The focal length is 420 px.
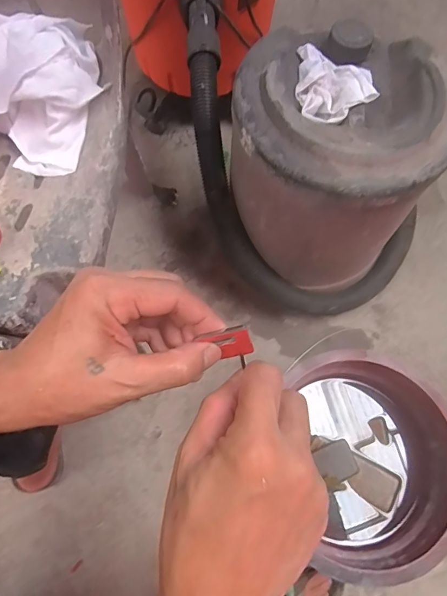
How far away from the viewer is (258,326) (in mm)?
797

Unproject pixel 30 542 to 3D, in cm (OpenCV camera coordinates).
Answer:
(-30.6, 38.9, 66.9)

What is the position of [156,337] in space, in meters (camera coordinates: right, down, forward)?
(-0.046, 0.027, 0.285)

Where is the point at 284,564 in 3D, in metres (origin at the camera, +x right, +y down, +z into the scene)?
(0.030, 0.130, 0.203)

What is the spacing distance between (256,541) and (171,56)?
817 mm

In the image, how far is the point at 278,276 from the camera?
0.71 meters

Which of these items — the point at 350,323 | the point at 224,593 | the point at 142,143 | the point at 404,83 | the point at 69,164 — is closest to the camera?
the point at 224,593

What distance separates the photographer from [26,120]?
1.528 feet

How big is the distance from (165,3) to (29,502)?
84.4 cm

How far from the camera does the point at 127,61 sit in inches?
37.45

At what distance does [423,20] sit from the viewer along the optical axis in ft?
3.60

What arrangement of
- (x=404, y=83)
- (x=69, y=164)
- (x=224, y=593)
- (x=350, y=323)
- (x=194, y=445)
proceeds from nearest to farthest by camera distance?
1. (x=224, y=593)
2. (x=194, y=445)
3. (x=69, y=164)
4. (x=404, y=83)
5. (x=350, y=323)

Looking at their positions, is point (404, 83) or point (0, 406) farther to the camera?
point (404, 83)

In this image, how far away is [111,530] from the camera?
2.248 ft

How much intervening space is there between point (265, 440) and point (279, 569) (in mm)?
64

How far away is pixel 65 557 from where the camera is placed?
66.5cm

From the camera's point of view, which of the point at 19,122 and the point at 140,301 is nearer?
the point at 140,301

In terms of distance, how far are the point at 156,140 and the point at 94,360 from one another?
0.83 m

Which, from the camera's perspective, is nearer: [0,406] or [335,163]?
[0,406]

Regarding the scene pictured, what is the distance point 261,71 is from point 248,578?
1.739 ft

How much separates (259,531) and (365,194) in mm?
400

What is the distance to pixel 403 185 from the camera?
485 mm

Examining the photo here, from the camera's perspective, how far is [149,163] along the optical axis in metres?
0.91
